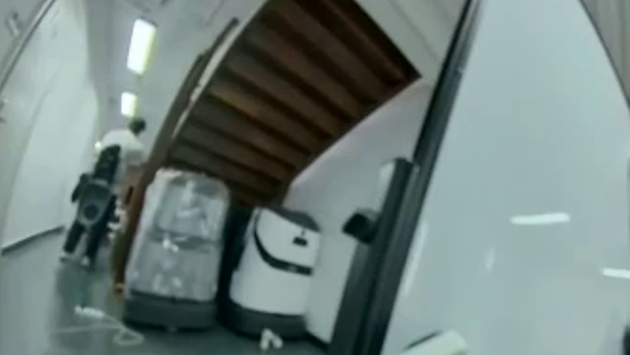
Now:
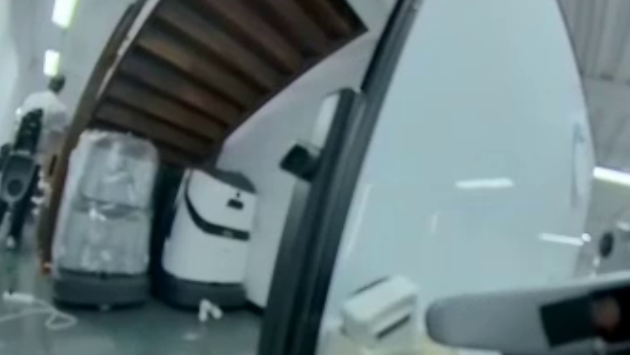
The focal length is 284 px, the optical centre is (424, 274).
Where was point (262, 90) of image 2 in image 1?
[325, 135]
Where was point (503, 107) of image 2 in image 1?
[553, 154]
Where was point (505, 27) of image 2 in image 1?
[549, 74]
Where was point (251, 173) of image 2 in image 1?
[315, 213]
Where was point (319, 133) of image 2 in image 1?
[377, 199]
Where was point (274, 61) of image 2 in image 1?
[334, 109]
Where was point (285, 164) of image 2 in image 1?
[347, 228]
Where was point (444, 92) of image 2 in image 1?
[493, 148]
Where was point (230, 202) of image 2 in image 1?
[295, 239]
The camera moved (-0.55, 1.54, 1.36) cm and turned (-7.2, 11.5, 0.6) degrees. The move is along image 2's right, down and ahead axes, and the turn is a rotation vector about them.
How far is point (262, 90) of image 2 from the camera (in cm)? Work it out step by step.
Match in image 1: (325, 135)
Lens distortion: too large to triangulate
Estimated depth ≈ 206.7 cm
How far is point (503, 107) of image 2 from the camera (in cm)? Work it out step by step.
Match in image 1: (553, 154)
Lens distortion: too large to triangulate
Estimated depth ≈ 36.6 cm
